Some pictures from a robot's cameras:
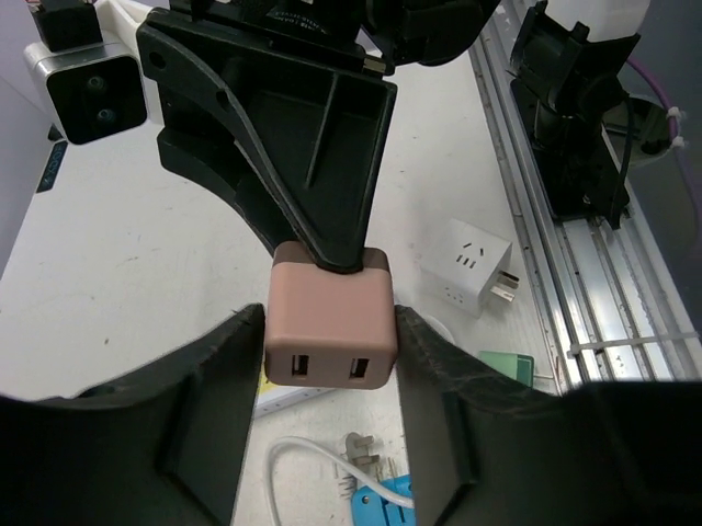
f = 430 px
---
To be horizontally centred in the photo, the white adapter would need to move left.
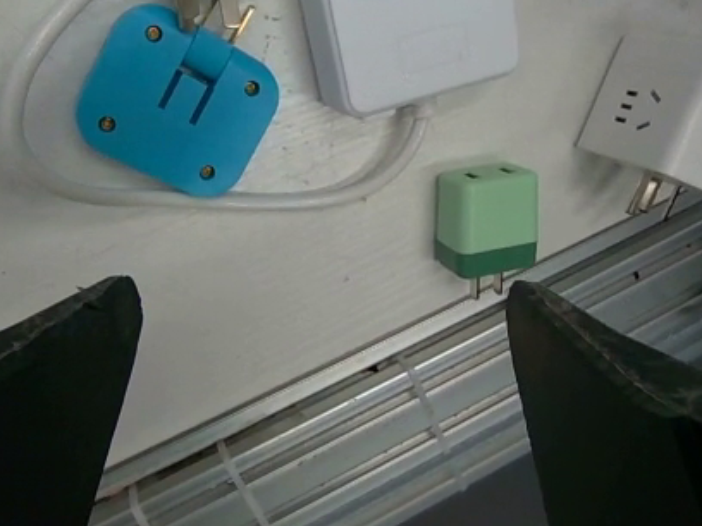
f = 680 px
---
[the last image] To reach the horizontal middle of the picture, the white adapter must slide left.
